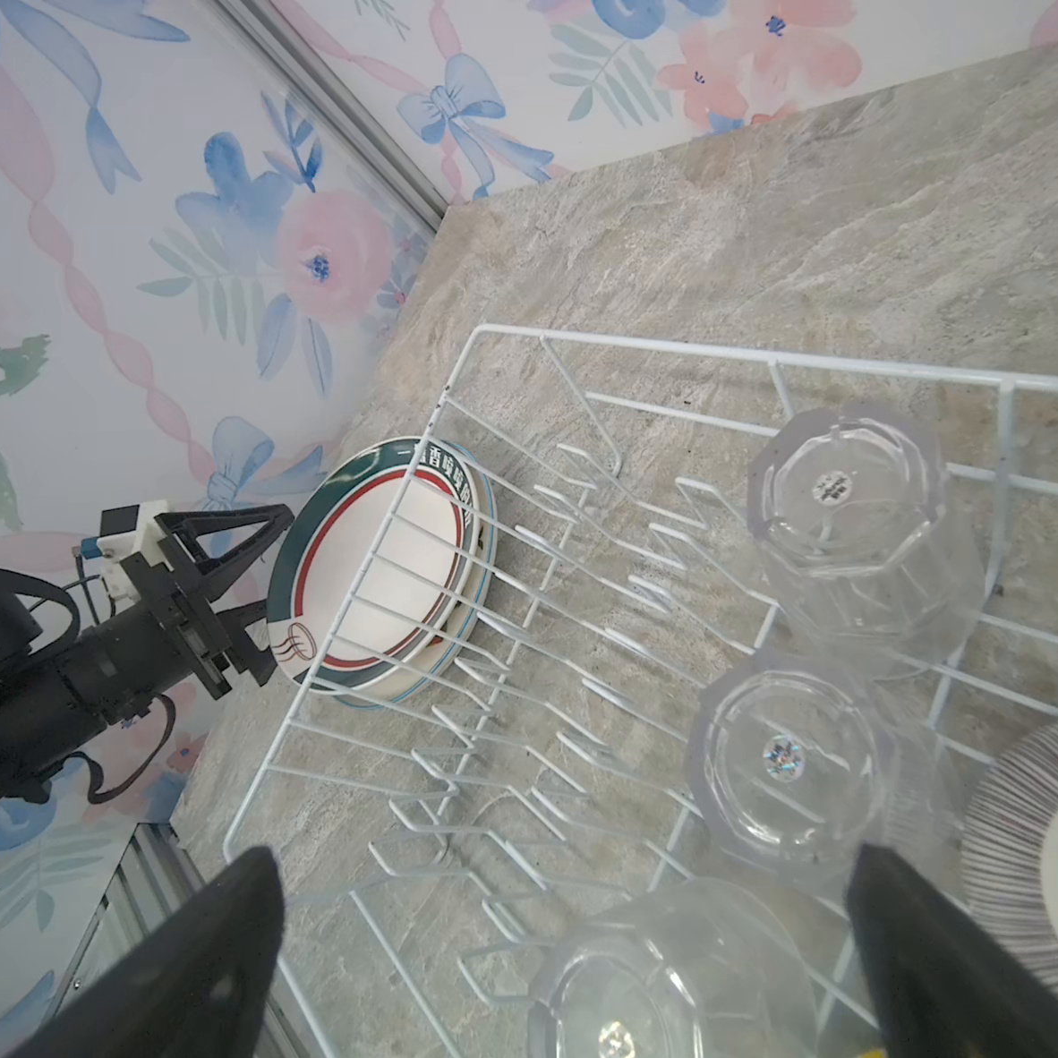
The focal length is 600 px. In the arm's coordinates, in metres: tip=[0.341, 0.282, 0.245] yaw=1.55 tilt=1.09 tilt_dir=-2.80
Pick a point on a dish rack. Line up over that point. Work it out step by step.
Dish rack: at (507, 785)
Spot straight below the gripper: (782, 888)
Offset right in the picture ≈ -0.192 m
Offset up in the picture ≈ 0.057 m
Picture right, in the arm's axes = (cos(yaw), sin(yaw)) = (cos(1.55), sin(1.55)) = (0.021, 1.000)
Picture up, in the arm's axes = (-sin(yaw), cos(yaw)) = (-1.000, 0.021)
Move = offset right · picture right + offset up · picture up = -0.192 · (0.021, 1.000) + 0.057 · (-1.000, 0.021) = (-0.061, -0.191) m
Goal = tip + move = (0.341, 0.282) + (-0.061, -0.191) = (0.280, 0.091) m
Length of the move = √((-0.061)² + (-0.191)²) = 0.201 m
Already lined up (within 0.02 m)? 0.201 ≥ 0.02, so no
